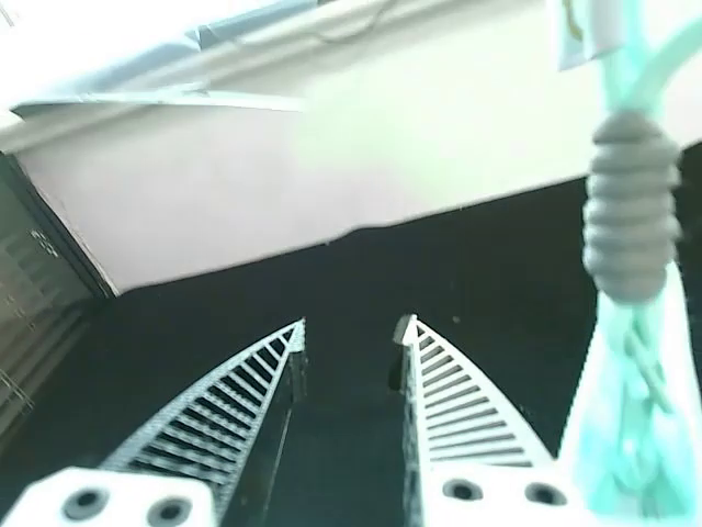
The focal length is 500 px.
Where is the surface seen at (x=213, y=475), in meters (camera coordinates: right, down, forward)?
(-0.021, 0.037, 0.085)

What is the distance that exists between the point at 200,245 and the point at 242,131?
7.19 inches

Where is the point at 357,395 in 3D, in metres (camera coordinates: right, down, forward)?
(0.015, 0.115, 0.416)

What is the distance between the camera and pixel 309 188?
0.627m

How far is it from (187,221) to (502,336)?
0.440m

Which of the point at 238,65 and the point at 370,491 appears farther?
the point at 238,65

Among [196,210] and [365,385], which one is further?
[196,210]

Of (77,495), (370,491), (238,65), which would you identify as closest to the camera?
(77,495)

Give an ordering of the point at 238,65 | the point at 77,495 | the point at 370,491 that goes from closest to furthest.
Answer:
1. the point at 77,495
2. the point at 370,491
3. the point at 238,65

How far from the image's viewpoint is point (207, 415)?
0.097 m

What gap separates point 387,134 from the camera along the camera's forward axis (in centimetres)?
57.2

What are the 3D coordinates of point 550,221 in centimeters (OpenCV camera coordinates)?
(22.1, -3.9, 52.7)

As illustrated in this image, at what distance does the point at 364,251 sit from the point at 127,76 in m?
0.324

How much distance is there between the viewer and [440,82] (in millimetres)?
529

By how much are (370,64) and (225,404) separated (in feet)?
1.577

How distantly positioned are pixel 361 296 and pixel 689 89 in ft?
1.360

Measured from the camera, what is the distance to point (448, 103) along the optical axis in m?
0.543

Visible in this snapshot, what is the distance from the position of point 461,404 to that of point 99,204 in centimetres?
66.6

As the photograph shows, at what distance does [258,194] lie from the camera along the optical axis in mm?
638

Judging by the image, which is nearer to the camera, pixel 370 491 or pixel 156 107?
pixel 370 491

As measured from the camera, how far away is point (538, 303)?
0.443 metres

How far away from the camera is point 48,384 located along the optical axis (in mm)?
528

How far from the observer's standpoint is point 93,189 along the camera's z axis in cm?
64.6
